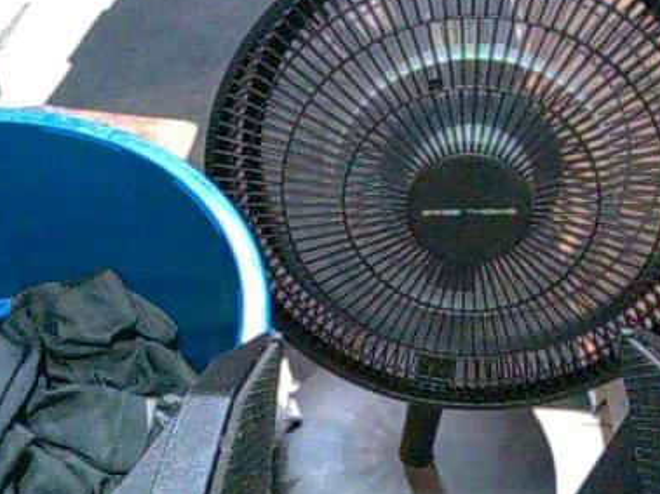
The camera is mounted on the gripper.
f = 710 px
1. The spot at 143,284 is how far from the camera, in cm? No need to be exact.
46
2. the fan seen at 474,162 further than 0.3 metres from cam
yes
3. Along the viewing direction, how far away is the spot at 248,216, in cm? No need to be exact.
47
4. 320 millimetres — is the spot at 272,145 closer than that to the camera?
no
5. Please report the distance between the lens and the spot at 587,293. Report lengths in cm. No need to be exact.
46
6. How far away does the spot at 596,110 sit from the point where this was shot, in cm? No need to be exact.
41
